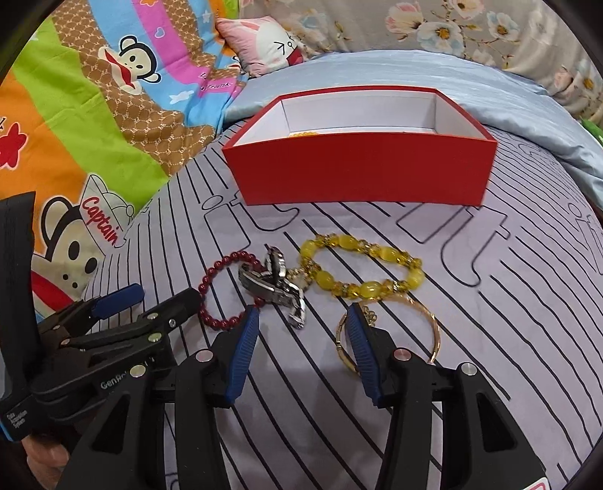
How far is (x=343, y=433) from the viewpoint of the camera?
9.4 centimetres

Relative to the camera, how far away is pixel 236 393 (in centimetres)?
6.9

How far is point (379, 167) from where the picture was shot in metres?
0.162

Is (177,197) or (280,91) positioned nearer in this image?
(177,197)

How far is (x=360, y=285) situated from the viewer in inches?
5.83

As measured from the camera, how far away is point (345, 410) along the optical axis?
10.2 centimetres

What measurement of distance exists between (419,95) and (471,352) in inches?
12.17

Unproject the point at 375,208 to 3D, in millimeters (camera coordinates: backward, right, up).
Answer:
(-186, 61, 38)

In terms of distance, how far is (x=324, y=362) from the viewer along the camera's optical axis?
0.401 ft

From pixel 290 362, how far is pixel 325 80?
558 mm

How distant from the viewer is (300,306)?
5.46 inches

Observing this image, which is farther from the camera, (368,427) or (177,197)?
(177,197)

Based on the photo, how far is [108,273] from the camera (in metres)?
0.216

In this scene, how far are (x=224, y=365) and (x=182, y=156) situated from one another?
1.573 feet

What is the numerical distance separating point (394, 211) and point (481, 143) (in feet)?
0.308

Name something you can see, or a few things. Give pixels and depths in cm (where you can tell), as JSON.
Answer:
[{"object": "pink cartoon pillow", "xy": [263, 46]}, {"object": "light blue cover", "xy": [376, 72], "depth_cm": 44.8}]

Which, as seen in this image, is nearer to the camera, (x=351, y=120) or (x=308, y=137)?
(x=308, y=137)

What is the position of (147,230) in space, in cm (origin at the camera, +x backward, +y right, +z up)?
(-24.6, -19.4, 2.9)
